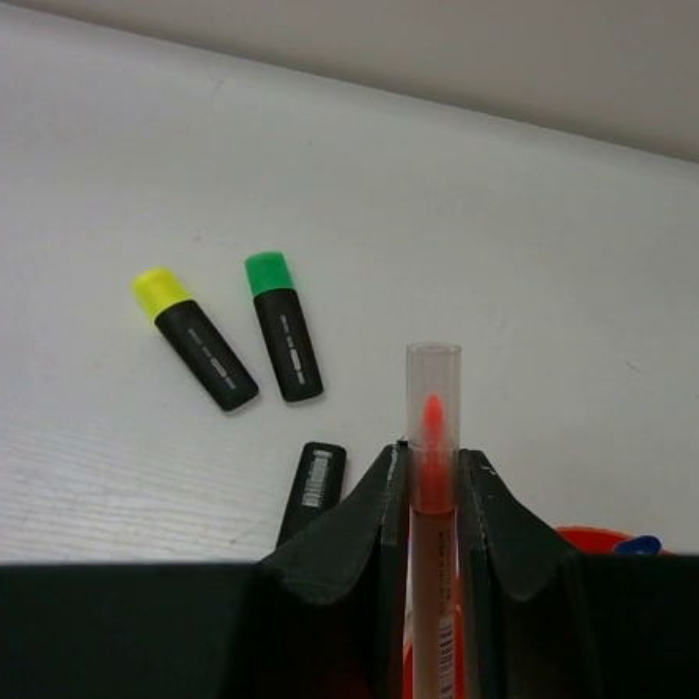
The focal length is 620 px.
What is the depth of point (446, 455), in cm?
14.1
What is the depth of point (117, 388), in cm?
34.6
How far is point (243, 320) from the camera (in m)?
0.38
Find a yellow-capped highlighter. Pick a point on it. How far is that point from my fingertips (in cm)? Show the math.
Where the fingertips would meet: at (432, 462), depth ≈ 14.9 cm
Yellow-capped highlighter: at (170, 306), depth ≈ 36.1 cm
Forward = object depth − fingertip depth = 36.1 − 14.9 = 21.2 cm
Right of the fingertips ≈ -15.3 cm
Down from the fingertips ≈ -6.1 cm
Distance = √(forward² + right² + down²) = √(21.2² + (-15.3)² + (-6.1)²) = 26.8 cm
